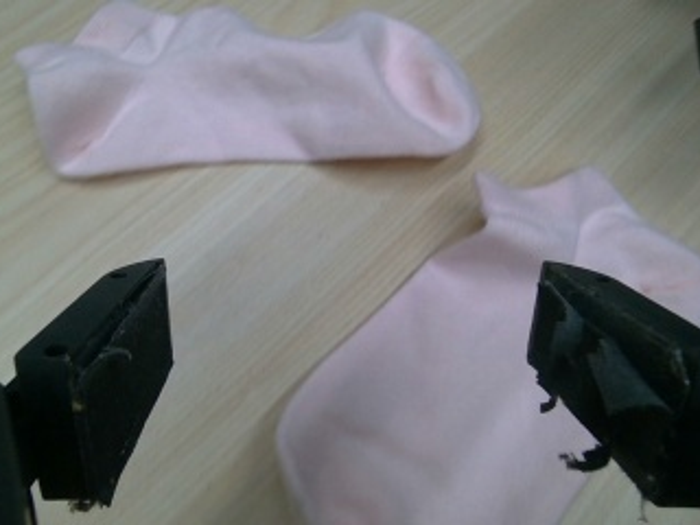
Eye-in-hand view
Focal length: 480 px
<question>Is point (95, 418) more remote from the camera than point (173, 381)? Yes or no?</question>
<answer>no</answer>
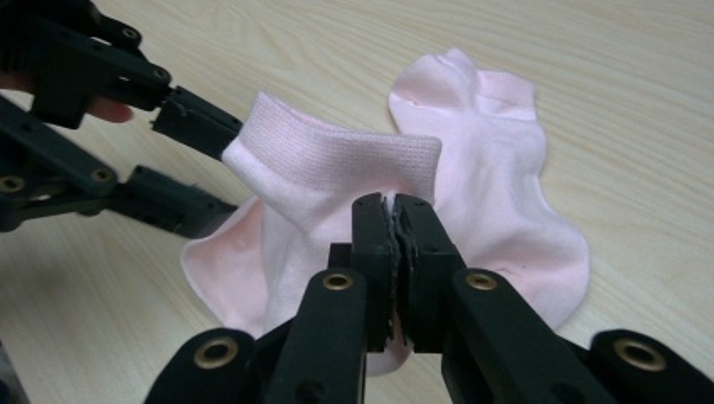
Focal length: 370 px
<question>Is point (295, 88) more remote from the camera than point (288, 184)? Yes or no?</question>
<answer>yes</answer>
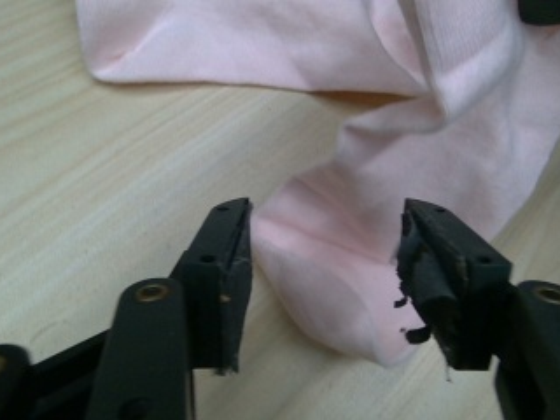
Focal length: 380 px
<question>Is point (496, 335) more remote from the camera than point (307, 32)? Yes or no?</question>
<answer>no</answer>
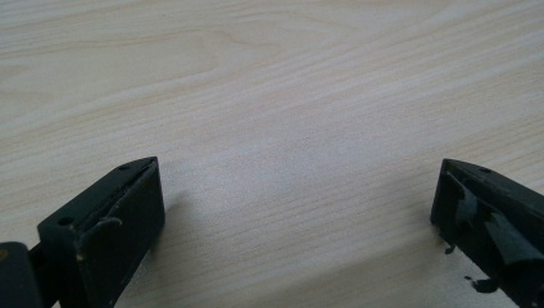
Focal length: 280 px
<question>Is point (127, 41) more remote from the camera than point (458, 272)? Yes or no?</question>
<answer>yes</answer>
